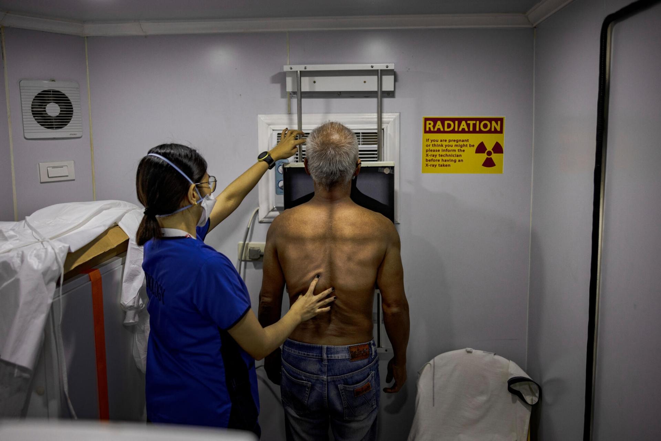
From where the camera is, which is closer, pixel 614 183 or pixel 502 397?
pixel 614 183

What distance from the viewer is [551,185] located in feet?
6.13

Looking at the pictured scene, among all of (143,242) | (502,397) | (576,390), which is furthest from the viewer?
(502,397)

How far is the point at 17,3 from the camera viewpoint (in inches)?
69.1

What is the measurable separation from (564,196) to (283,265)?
1.16 metres

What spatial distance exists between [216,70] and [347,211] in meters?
1.04

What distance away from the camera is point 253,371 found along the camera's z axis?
1.37 m

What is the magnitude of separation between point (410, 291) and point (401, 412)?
629 millimetres

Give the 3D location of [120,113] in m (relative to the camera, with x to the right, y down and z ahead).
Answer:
(-1.03, -0.53, 2.12)

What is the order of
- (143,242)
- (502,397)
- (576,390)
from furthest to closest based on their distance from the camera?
(502,397) → (576,390) → (143,242)

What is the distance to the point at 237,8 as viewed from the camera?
185 cm

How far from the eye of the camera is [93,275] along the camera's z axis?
152 centimetres

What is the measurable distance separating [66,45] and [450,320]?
2.26 m

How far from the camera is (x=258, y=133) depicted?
82.0 inches

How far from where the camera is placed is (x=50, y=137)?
6.63 feet

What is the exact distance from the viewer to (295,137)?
1.93 m

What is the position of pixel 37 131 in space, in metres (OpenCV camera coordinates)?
(-1.35, -0.41, 1.99)

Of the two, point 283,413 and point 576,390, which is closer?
point 576,390

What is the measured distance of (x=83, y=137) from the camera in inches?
83.1

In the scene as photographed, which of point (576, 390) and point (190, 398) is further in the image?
point (576, 390)

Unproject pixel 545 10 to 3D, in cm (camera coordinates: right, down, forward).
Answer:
(90, -88, 180)

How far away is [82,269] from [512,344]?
6.34 ft

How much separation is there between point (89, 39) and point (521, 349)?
8.51ft
